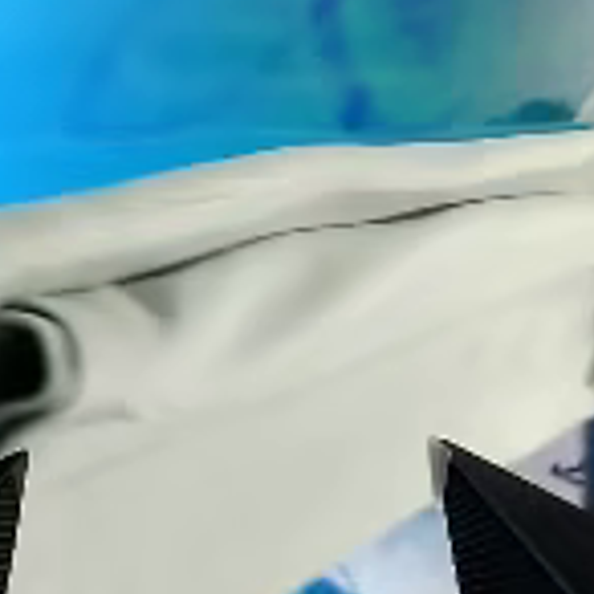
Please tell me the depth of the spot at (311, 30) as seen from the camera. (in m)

0.293

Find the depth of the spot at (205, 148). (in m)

0.273

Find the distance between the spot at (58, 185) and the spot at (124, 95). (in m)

0.028

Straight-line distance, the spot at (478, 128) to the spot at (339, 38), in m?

0.115

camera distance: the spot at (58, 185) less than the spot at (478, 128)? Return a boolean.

true

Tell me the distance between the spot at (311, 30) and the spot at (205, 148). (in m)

0.051

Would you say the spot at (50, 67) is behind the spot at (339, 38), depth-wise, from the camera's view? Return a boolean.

false

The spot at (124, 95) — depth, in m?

0.241

